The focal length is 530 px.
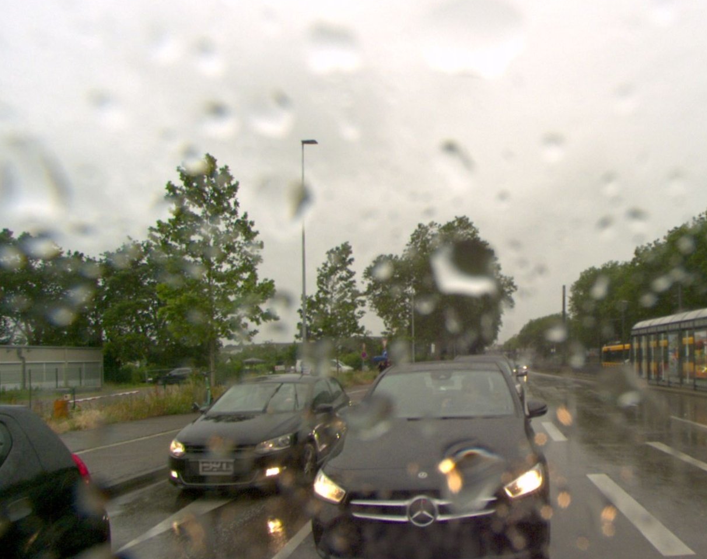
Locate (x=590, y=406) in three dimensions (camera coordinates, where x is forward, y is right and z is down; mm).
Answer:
(15345, 7546, 3930)

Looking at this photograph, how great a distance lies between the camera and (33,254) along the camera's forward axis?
6721 cm

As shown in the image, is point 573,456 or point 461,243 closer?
point 573,456

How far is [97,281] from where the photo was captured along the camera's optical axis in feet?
226

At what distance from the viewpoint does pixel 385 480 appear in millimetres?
3589

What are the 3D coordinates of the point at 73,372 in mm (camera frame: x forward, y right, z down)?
(58486, -25897, 9518)

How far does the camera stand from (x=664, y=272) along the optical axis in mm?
57538

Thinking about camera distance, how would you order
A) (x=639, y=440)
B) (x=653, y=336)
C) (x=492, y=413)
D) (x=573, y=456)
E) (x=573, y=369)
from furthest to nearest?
(x=573, y=369) → (x=653, y=336) → (x=639, y=440) → (x=573, y=456) → (x=492, y=413)

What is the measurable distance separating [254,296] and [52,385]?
143ft

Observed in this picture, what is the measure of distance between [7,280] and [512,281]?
188ft

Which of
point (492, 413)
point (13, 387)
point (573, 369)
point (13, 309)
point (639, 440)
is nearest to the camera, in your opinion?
point (492, 413)

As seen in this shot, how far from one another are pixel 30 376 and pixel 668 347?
174ft

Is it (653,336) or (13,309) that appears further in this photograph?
(13,309)

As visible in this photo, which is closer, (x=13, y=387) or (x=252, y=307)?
(x=252, y=307)

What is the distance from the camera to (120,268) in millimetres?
62611

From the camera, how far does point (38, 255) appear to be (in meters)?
67.4

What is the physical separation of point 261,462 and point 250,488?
1.19ft

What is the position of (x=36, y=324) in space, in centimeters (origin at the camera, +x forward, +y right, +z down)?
(7060, -3443, 591)

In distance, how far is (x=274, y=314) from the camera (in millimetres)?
21291

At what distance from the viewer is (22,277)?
6470cm

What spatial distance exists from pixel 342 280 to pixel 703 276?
42629 mm

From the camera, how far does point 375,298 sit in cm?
6265

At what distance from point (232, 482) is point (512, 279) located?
195 feet
